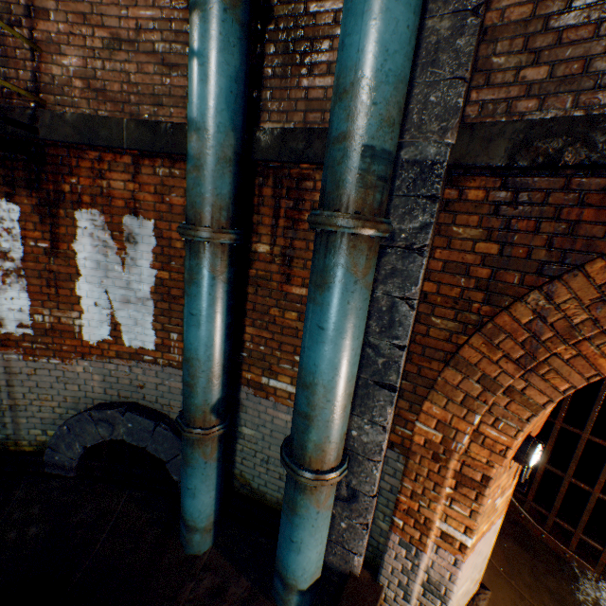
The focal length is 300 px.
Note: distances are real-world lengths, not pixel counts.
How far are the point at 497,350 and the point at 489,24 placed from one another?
2.23 m

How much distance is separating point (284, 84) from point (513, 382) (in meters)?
3.12

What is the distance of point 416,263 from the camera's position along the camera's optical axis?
234 cm

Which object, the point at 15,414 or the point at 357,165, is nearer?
the point at 357,165

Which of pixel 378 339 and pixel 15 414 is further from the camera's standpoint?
pixel 15 414

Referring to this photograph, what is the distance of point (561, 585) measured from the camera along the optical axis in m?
4.01

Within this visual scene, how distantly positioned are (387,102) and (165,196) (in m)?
2.42

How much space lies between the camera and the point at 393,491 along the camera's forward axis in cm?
296

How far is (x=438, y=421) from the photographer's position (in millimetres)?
2479

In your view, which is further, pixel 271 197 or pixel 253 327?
pixel 253 327

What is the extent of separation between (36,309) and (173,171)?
7.96ft

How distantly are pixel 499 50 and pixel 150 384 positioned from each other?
15.2 ft

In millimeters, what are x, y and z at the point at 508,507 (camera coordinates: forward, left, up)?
(4883, -3319, -3288)

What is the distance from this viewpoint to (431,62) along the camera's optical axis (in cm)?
208

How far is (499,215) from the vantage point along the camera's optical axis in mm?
2174

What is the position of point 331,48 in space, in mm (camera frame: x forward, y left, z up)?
(2535, -242, 2127)

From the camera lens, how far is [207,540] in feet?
11.7

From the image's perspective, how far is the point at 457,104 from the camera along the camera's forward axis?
2047mm

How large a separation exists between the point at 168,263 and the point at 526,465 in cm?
392

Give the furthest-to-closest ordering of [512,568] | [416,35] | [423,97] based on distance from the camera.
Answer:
[512,568] > [423,97] > [416,35]

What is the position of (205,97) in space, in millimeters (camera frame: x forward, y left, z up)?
(2357, 755, 1602)

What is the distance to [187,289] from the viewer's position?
9.23 ft

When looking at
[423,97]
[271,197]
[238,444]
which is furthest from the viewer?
[238,444]
